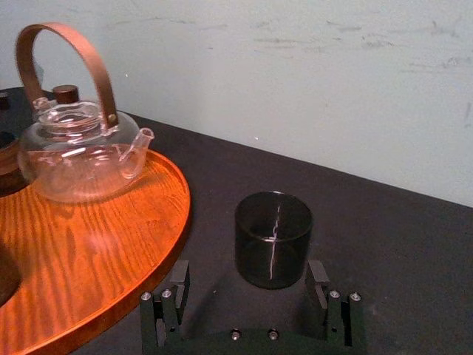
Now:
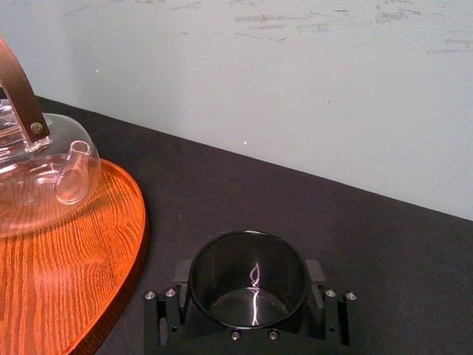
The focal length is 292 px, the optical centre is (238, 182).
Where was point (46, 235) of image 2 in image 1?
[109, 202]
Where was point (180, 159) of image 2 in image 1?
[203, 150]
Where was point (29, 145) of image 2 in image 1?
[106, 131]
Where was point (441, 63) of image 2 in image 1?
[407, 79]
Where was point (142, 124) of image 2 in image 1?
[165, 122]
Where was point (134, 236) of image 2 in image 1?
[180, 202]
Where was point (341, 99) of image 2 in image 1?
[335, 103]
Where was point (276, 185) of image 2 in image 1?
[283, 170]
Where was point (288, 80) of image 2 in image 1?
[295, 88]
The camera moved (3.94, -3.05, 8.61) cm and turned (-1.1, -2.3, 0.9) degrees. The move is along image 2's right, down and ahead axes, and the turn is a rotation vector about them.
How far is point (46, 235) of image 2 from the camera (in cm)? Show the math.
Same point in image 1: (109, 202)
Lens distortion: small
With the camera's turn undone = (109, 202) rotated by (1.1, 2.3, -0.9) degrees = (123, 198)
Disparity in x = 123 - 46 = 77 px
Pixels from centre = 123 - 238 = -115 px
Depth = (focal length × move right - pixels from centre × move ahead) / disparity = (292 × 3.94 - (-115) × 8.61) / 77 = (1150.48 - (-990.15)) / 77 = 2140.63 / 77 = 27.8 cm
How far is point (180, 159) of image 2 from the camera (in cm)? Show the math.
Same point in image 1: (203, 150)
Lens distortion: small
With the camera's turn undone = (203, 150) rotated by (1.1, 2.3, -0.9) degrees = (214, 145)
Disparity in x = 214 - 180 = 34 px
Pixels from centre = 214 - 238 = -24 px
Depth = (focal length × move right - pixels from centre × move ahead) / disparity = (292 × 3.94 - (-24) × 8.61) / 34 = (1150.48 - (-206.64)) / 34 = 1357.12 / 34 = 39.9 cm
